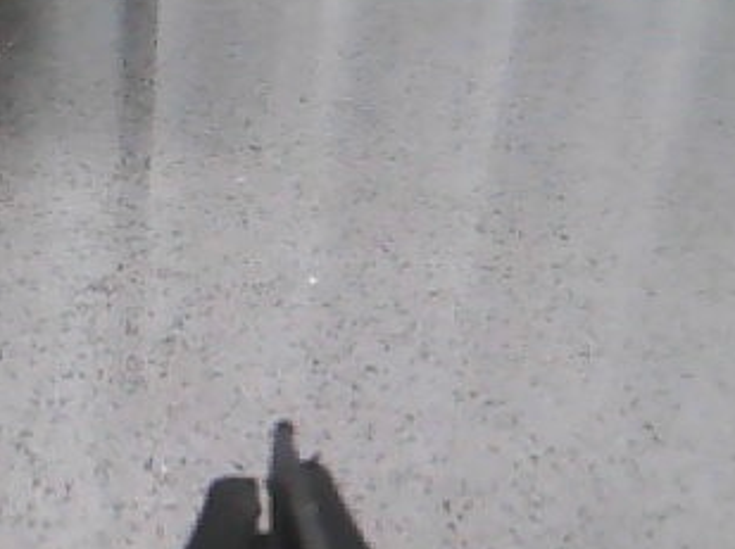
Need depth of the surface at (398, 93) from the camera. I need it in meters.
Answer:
0.540 m
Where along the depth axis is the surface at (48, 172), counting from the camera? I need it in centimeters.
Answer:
41.3 cm
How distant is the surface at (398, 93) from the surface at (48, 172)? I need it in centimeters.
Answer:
18.7 cm
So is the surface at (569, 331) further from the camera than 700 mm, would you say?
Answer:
no
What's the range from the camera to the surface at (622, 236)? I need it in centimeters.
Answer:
42.6 cm
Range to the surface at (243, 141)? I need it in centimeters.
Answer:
46.2 cm
